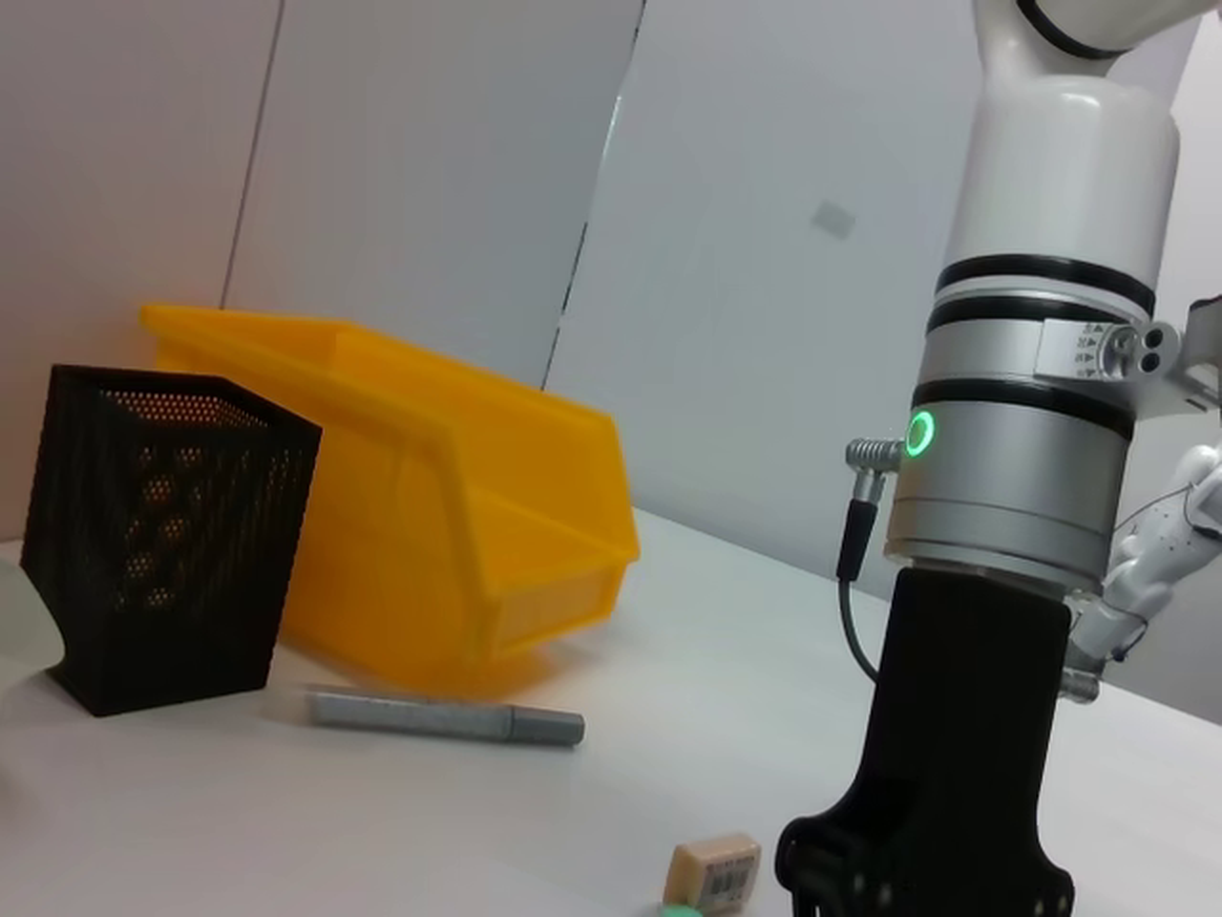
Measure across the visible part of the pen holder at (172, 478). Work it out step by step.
True span ≈ 13.5 cm
Opposite edges: (134, 709), (191, 374)
Span in the image = sqrt((191 - 134)^2 + (709 - 374)^2) = 340 px
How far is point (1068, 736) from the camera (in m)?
0.679
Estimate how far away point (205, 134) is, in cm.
56.9
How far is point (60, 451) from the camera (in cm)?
42.5
